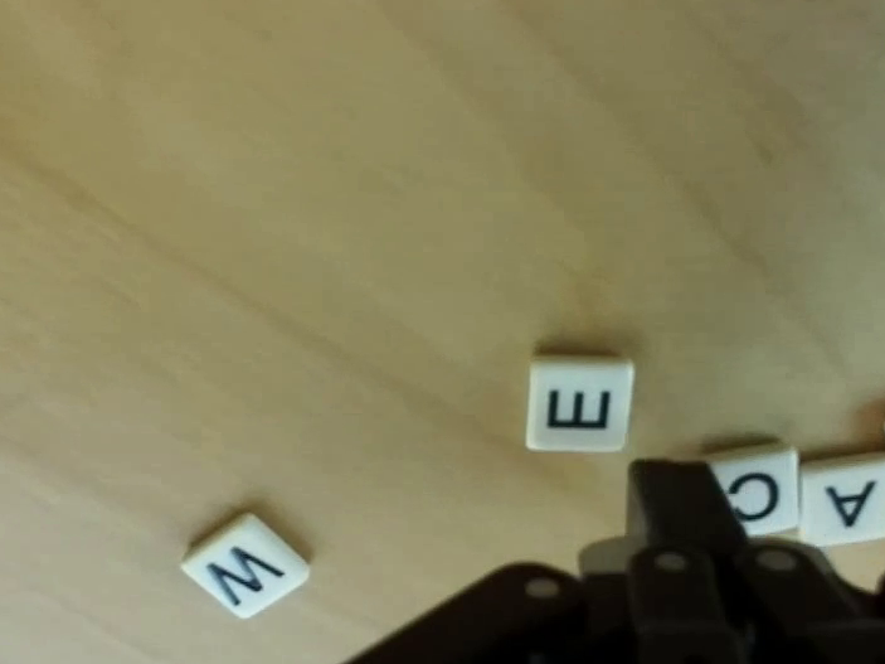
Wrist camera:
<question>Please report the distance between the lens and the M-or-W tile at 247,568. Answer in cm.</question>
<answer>18 centimeters</answer>
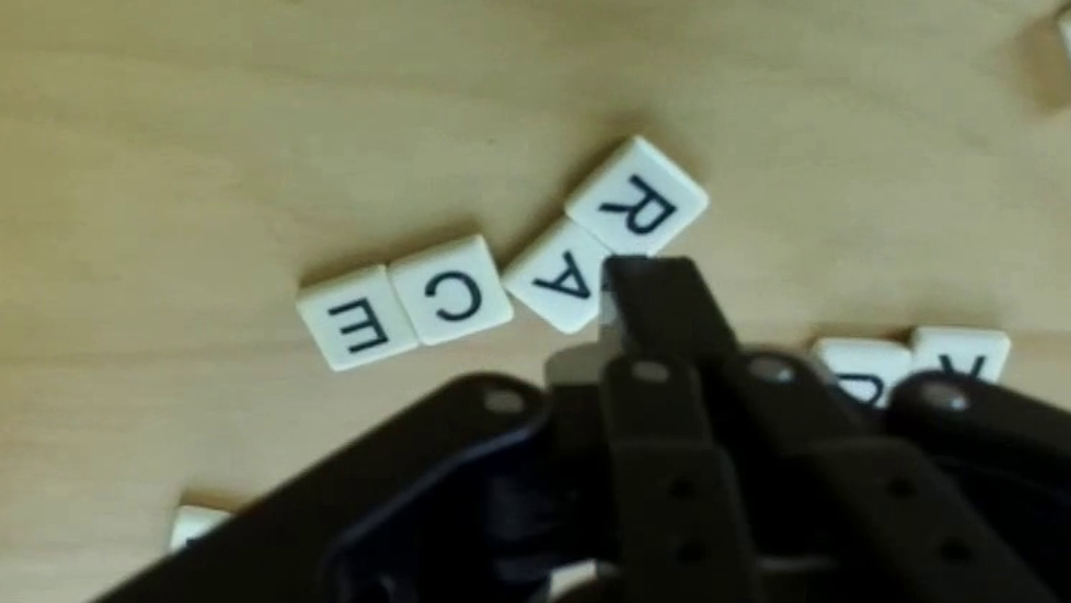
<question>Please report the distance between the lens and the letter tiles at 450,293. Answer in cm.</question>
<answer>19 centimeters</answer>
